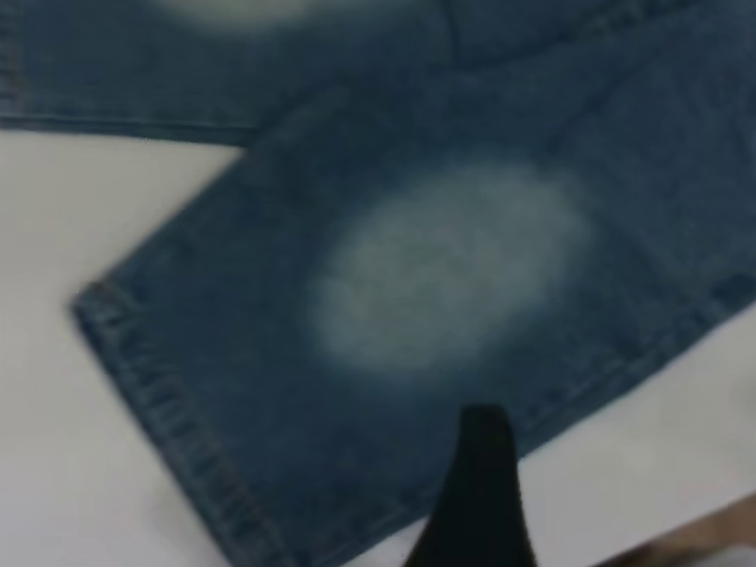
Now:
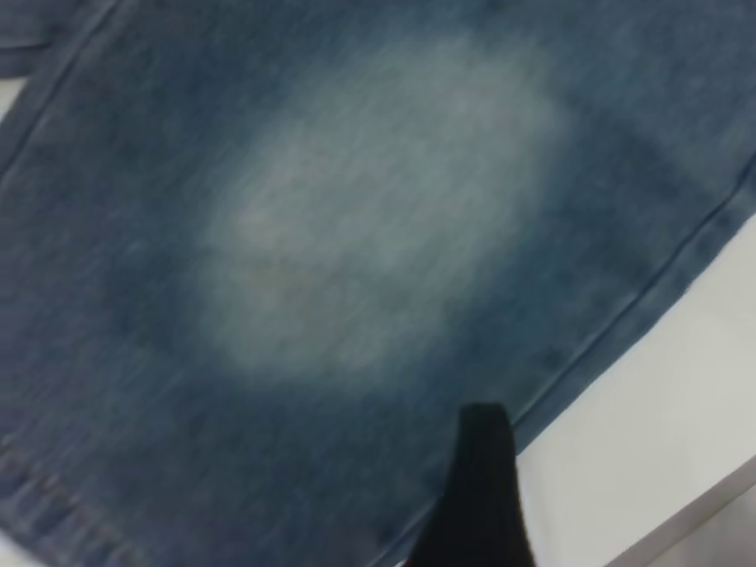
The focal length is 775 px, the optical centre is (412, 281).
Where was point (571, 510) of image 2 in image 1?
[556, 515]
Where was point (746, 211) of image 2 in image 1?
[718, 316]
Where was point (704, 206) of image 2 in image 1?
[684, 307]
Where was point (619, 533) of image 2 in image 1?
[592, 543]
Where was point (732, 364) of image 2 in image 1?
[696, 431]
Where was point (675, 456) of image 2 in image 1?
[643, 492]
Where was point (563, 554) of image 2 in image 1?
[545, 548]
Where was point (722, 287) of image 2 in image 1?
[694, 371]
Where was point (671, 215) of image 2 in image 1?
[658, 308]
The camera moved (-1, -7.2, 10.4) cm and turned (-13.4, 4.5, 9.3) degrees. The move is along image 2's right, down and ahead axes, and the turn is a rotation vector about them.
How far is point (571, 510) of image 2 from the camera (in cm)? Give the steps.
Match in image 1: (556, 515)
Lens distortion: small
With the camera's turn undone = (556, 515) rotated by (13.4, -4.5, -9.3) degrees = (509, 306)
Disparity in y = 306 − 510 = -204 px
Pixels from centre = 306 − 281 = 25 px
Depth = (focal length × move down − pixels from centre × move ahead) / disparity = (775 × (-7.2) − 25 × 10.4) / (-204) = (-5580 − 260) / (-204) = -5840 / (-204) = 28.6 cm
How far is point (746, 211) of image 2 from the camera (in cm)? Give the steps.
Match in image 1: (718, 316)
Lens distortion: small
With the camera's turn undone = (718, 316) rotated by (13.4, -4.5, -9.3) degrees = (643, 90)
Disparity in y = 90 − 211 = -121 px
Pixels from centre = 90 − 281 = -191 px
Depth = (focal length × move down − pixels from centre × move ahead) / disparity = (775 × (-7.2) − (-191) × 10.4) / (-121) = (-5580 − (-1986.4)) / (-121) = -3593.6 / (-121) = 29.7 cm
